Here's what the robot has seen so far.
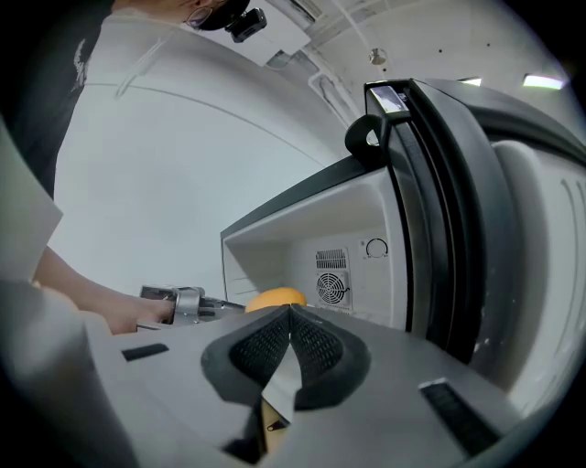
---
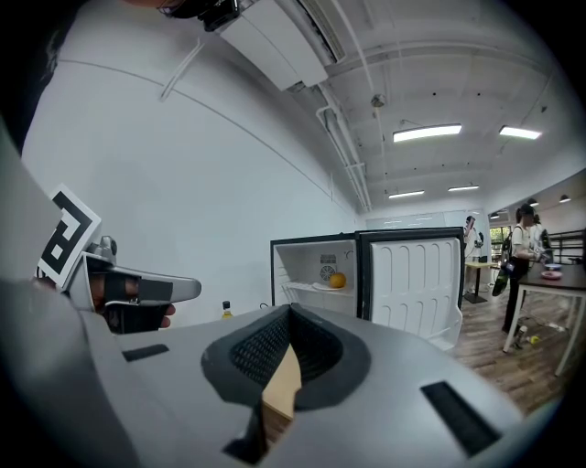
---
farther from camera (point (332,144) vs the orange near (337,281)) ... Point (332,144).
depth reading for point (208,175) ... 0.651 meters.
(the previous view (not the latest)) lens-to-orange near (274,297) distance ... 0.170 meters.
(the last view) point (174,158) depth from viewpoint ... 0.492 meters.
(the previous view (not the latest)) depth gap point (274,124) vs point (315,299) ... 0.616 meters.
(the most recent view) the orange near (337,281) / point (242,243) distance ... 0.590 meters.
